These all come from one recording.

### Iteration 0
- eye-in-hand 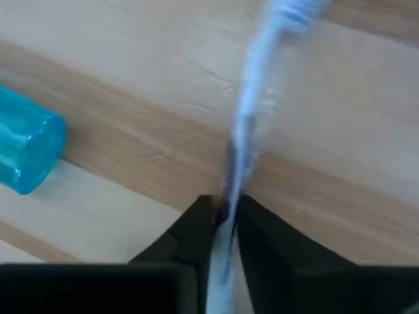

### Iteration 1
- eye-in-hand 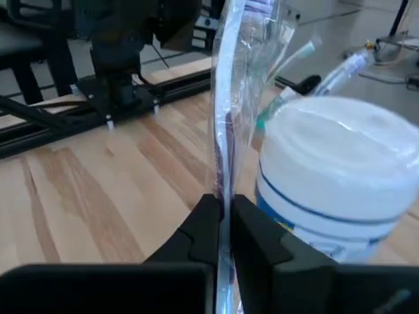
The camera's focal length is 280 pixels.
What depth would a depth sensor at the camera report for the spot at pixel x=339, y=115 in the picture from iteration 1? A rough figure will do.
21 centimeters.
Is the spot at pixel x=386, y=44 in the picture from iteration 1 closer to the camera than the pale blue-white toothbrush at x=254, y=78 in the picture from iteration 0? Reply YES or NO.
NO.
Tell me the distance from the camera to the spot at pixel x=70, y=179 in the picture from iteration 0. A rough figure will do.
11 centimeters.
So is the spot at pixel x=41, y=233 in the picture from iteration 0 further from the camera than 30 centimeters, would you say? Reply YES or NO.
NO.
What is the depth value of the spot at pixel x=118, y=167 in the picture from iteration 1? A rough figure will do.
48 centimeters.
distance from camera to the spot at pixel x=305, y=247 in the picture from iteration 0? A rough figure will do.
7 centimeters.
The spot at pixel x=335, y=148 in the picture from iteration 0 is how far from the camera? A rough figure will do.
10 centimeters.
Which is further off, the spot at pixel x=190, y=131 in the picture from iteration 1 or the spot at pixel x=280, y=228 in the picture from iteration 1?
The spot at pixel x=190, y=131 in the picture from iteration 1.
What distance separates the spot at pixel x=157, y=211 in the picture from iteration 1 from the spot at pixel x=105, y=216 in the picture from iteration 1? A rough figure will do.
7 centimeters.
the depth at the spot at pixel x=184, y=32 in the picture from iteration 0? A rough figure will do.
11 centimeters.
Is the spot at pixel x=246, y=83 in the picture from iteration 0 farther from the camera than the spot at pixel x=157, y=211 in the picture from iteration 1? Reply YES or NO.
NO.
